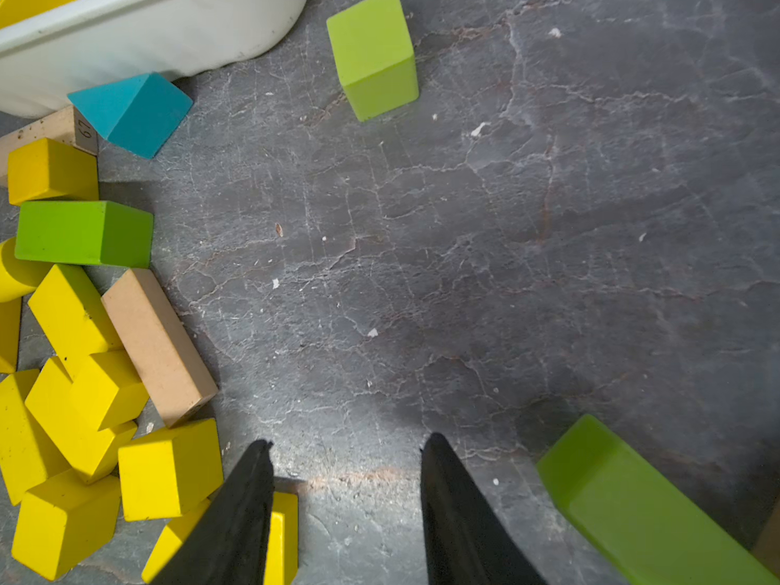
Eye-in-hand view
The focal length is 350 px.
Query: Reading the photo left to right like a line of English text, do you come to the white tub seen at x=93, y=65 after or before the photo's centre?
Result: Before
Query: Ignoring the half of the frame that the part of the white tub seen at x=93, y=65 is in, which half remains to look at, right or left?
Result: Right
